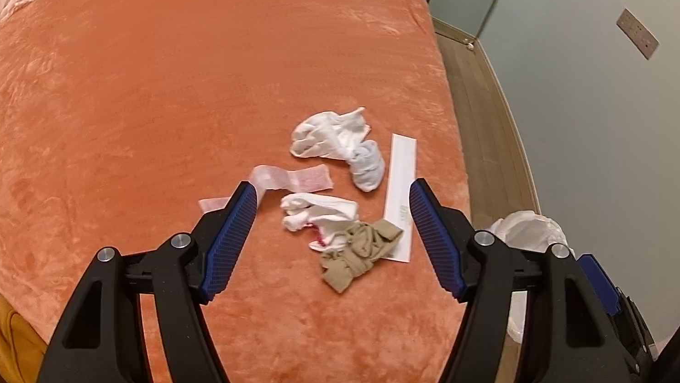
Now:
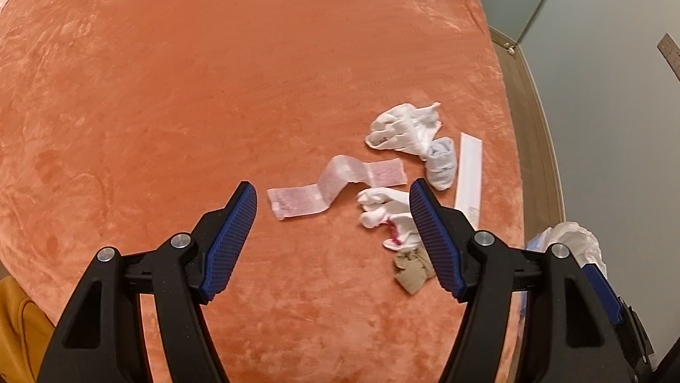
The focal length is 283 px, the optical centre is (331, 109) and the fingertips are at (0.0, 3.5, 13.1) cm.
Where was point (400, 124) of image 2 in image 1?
[319, 132]
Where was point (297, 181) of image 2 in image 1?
[226, 192]
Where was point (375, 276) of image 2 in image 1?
[303, 276]
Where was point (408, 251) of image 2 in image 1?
[332, 252]
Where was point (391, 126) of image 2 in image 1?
[310, 135]
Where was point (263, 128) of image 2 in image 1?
[196, 146]
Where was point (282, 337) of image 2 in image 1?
[219, 334]
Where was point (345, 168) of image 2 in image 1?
[265, 177]
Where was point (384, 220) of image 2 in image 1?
[307, 223]
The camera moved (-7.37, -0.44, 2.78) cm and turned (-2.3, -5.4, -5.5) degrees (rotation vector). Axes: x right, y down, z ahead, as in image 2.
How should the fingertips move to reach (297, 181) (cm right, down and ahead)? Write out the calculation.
In image 1: (226, 192)
Lens distortion: too large to triangulate
Estimated depth ≈ 33.3 cm
Right of the camera ≈ -4.1 cm
Down from the camera ≈ 8.8 cm
Offset = (right, down, depth) − fingertips = (-4.1, 8.8, 33.3) − (0.0, 3.5, 13.1) = (-4.1, 5.3, 20.2) cm
Between the fingers? no
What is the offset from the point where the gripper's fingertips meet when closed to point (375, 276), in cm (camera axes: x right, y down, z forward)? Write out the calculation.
In image 1: (303, 276)
Lens distortion: too large to triangulate
Estimated depth ≈ 27.8 cm
Right of the camera ≈ 5.0 cm
Down from the camera ≈ 19.0 cm
Offset = (right, down, depth) − fingertips = (5.0, 19.0, 27.8) − (0.0, 3.5, 13.1) = (5.0, 15.5, 14.7) cm
Between the fingers? no
